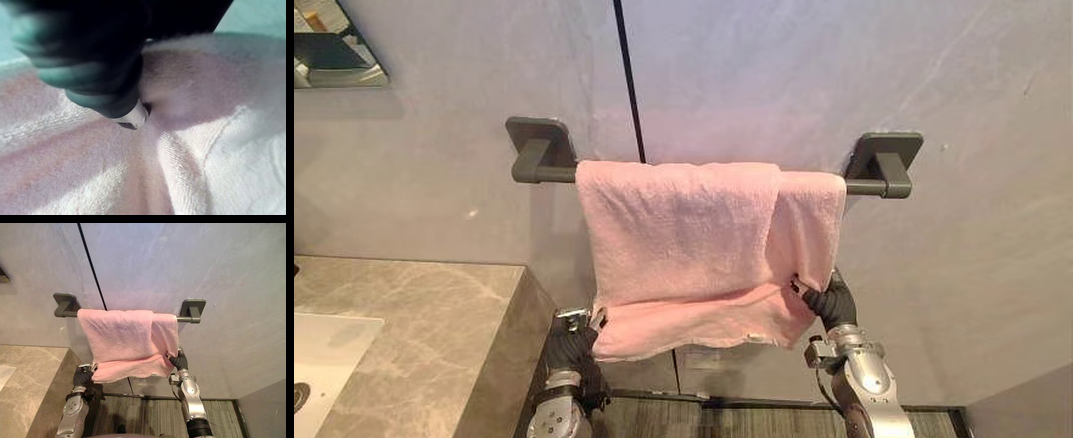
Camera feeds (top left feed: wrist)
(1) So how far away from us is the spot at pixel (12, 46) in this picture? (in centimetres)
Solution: About 9.5 centimeters.
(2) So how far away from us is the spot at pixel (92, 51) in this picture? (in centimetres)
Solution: About 4.5 centimeters.
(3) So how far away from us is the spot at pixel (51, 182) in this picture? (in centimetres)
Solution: About 9.6 centimeters.
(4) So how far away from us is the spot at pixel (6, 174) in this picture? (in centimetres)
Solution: About 9.3 centimeters.
